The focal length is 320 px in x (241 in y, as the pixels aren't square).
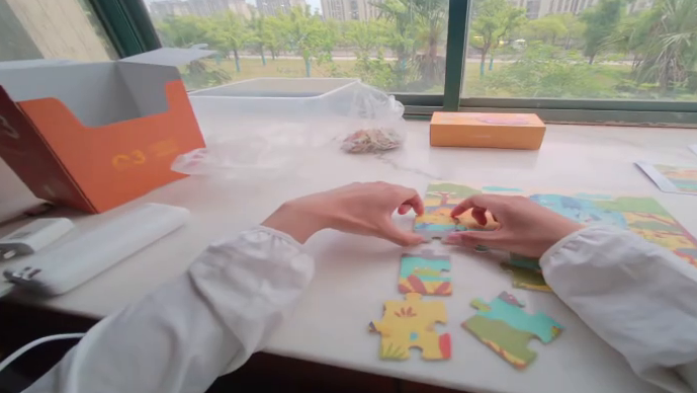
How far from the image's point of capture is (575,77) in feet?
13.897

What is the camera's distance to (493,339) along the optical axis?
250mm

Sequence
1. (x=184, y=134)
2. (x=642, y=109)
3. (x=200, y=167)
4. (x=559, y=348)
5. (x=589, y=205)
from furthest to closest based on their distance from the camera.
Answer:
(x=642, y=109) > (x=184, y=134) > (x=200, y=167) > (x=589, y=205) > (x=559, y=348)

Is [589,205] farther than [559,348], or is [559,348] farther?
[589,205]

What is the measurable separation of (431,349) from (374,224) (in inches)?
5.76

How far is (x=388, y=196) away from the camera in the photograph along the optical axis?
0.353 meters

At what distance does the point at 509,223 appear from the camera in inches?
12.25

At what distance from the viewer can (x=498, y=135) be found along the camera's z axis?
23.01 inches

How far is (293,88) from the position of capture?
70.7 cm

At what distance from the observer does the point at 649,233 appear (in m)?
0.325

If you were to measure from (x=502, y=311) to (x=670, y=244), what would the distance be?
0.227 m

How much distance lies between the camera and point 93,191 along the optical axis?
19.54 inches

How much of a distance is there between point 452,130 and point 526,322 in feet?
1.534

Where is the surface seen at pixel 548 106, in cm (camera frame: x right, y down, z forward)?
(51.2, -30.5, 72.3)

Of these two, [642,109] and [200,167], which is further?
[642,109]

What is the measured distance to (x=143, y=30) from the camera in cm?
92.8

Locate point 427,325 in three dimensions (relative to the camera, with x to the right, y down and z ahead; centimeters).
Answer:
(6.6, 13.7, 27.0)

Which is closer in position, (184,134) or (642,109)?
(184,134)

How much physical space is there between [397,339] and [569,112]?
0.803 metres

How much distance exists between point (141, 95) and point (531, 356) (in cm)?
69.3

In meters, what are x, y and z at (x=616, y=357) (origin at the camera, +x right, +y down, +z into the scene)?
(0.194, 0.154, 0.222)

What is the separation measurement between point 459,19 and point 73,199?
79.3 cm

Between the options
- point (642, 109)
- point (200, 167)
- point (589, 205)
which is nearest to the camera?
point (589, 205)
